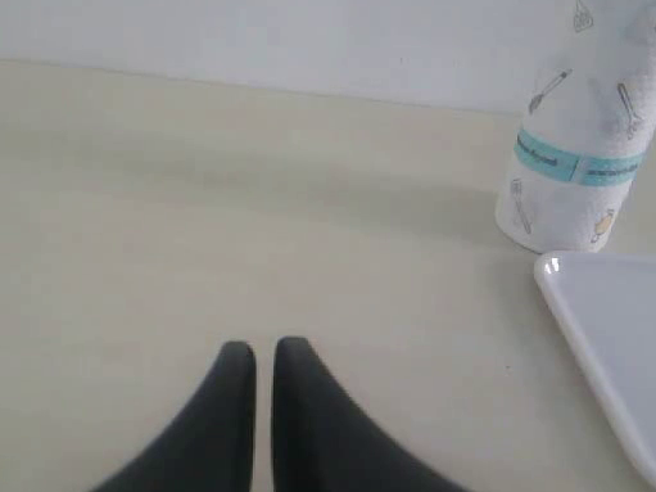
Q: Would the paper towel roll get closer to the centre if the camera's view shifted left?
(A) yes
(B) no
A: B
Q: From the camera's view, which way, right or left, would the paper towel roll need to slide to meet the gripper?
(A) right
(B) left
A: B
